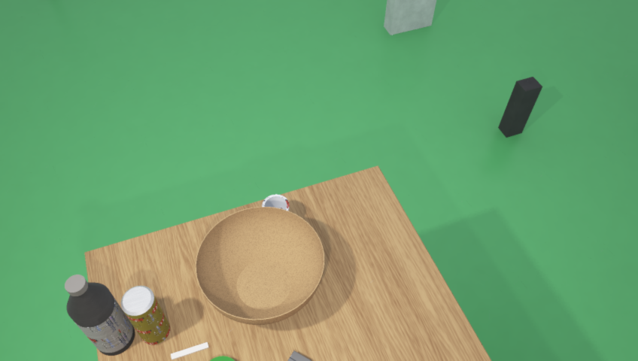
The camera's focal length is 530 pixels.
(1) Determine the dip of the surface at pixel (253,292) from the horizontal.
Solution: 0 degrees
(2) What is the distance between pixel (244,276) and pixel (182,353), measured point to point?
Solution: 0.18 meters
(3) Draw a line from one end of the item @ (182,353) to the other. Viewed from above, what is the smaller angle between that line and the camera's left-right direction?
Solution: 20 degrees
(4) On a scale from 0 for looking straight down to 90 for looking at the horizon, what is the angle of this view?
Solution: 38 degrees
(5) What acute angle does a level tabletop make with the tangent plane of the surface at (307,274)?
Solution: 46 degrees
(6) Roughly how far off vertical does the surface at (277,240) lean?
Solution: 43 degrees
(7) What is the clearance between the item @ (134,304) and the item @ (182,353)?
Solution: 0.03 meters
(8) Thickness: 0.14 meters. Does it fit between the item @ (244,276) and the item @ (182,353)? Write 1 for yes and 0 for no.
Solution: 0
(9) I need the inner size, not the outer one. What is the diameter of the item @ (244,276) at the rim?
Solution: 0.23 meters
